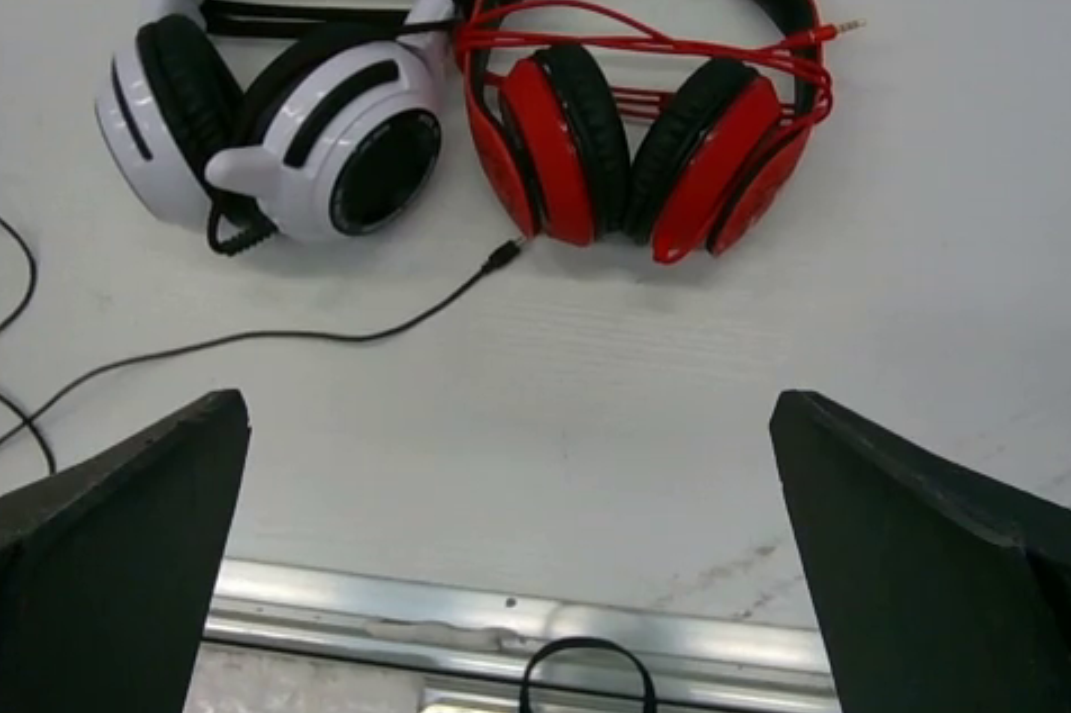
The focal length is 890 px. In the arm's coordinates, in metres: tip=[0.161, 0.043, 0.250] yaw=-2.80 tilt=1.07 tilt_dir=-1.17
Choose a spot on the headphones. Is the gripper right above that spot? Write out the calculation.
Headphones: at (318, 154)
Where the gripper would land: (580, 443)
Gap right in the picture: about -0.097 m
Gap up in the picture: about 0.112 m
Picture right, in the arm's axes = (cos(yaw), sin(yaw)) = (cos(-2.80), sin(-2.80)) = (-0.942, -0.335)
Picture up, in the arm's axes = (-sin(yaw), cos(yaw)) = (0.335, -0.942)
Move = gap right * picture right + gap up * picture up = -0.097 * (-0.942, -0.335) + 0.112 * (0.335, -0.942) = (0.129, -0.073) m
Goal = tip + move = (0.161, 0.043) + (0.129, -0.073) = (0.290, -0.030) m
Distance to move = sqrt(0.129^2 + (-0.073)^2) = 0.148 m
Lined up (within 0.02 m)? 0.148 >= 0.02, so no
